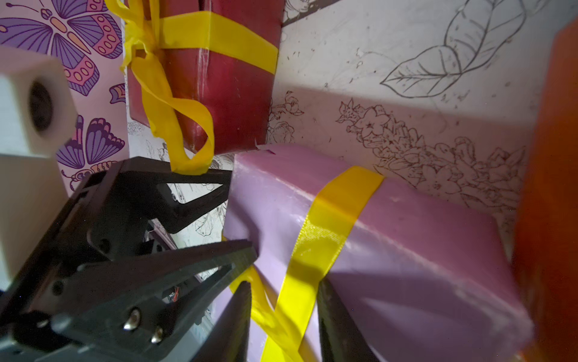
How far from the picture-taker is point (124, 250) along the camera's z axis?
0.121m

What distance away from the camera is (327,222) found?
8.8cm

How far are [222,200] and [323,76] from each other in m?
0.124

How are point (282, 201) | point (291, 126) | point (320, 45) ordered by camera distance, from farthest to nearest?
point (291, 126) > point (320, 45) > point (282, 201)

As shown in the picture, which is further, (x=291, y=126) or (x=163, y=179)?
(x=291, y=126)

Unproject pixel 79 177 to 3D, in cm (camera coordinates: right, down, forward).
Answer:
(-48.7, 0.0, 48.4)

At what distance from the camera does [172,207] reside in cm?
16.2

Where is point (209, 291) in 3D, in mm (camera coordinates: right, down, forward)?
(-42, 60, 115)

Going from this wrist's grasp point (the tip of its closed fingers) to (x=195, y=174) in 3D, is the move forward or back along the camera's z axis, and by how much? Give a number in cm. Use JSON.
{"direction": "forward", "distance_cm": 4.5}

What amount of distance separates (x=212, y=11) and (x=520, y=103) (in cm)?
17.4

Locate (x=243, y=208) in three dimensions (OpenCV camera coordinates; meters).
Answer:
(-0.024, 0.017, 0.119)

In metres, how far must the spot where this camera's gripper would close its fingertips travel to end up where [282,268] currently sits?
0.013

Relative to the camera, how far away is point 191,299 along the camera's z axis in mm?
115

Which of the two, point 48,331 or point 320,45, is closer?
point 48,331

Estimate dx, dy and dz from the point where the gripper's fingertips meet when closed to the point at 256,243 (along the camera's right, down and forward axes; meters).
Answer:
(-0.017, -0.015, 0.022)

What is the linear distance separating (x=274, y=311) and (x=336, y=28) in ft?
0.594

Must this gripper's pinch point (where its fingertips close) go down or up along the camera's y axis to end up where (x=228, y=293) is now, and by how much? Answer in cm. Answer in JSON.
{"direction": "down", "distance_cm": 8.0}

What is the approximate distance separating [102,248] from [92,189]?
0.131 ft

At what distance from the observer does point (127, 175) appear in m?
0.134

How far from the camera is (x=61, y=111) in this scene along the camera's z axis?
85 mm

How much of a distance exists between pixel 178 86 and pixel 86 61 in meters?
0.471

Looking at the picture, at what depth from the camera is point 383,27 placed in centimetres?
13.1

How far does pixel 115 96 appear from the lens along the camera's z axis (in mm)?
486

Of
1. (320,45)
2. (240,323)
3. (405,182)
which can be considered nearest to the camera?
(240,323)

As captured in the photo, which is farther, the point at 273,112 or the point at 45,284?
the point at 273,112

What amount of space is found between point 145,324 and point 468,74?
0.204 m

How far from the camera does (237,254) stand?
0.109 meters
